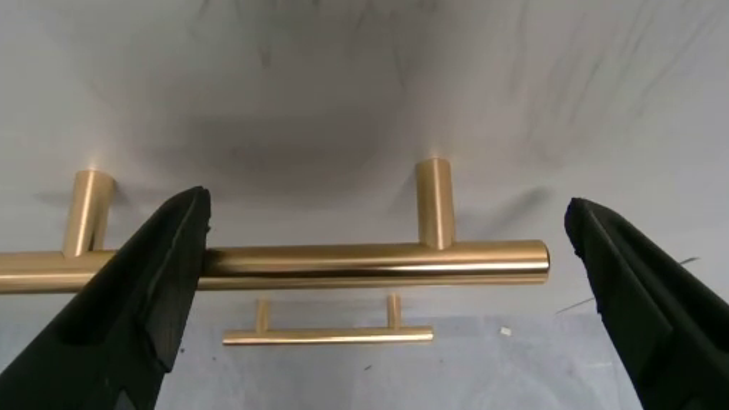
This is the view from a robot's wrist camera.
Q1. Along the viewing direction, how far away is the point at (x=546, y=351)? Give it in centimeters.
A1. The depth is 51.4 centimeters.

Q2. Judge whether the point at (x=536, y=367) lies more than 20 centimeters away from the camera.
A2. Yes

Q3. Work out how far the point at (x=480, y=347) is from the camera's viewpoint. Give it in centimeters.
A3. It's 51.5 centimeters away.

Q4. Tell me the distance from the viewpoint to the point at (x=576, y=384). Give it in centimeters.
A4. 50.0 centimeters, roughly.

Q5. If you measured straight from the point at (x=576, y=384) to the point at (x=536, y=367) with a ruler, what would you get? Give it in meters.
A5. 0.045 meters

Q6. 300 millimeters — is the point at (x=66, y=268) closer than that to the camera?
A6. Yes

